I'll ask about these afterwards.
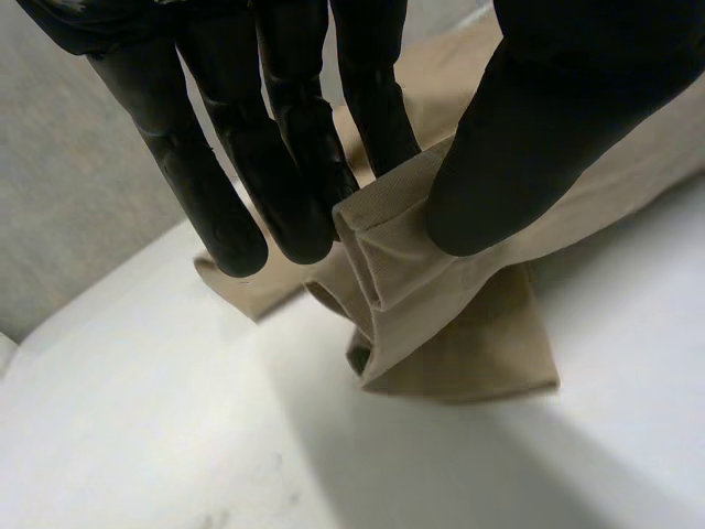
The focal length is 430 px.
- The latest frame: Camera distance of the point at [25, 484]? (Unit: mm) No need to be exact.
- 312 millimeters
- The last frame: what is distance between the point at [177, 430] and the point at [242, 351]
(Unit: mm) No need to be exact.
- 64 millimeters
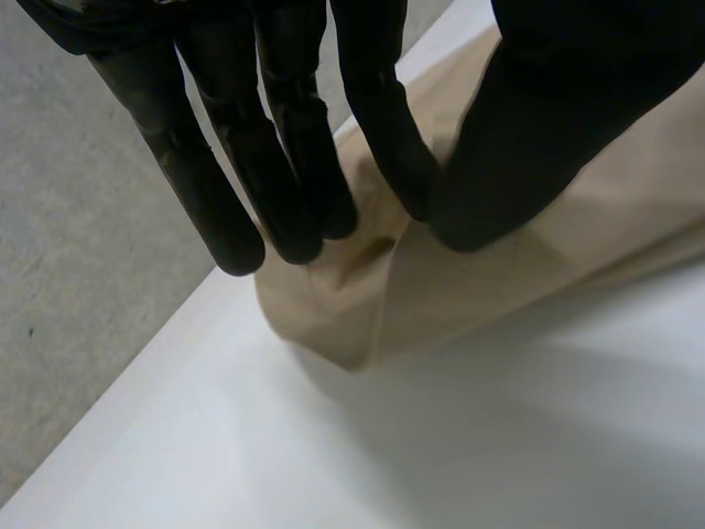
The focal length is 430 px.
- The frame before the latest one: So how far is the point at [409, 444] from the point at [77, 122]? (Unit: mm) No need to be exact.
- 643 millimeters
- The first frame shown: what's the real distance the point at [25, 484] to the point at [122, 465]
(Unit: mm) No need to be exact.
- 109 millimeters
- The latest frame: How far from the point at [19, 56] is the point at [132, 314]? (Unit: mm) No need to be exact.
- 289 millimeters
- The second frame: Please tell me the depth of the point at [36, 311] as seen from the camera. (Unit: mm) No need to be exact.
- 450 millimeters
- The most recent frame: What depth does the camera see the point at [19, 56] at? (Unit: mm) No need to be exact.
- 438 millimeters
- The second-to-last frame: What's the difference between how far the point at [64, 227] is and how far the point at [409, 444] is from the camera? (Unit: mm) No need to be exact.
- 447 millimeters
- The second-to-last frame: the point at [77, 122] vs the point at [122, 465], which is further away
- The point at [77, 122]
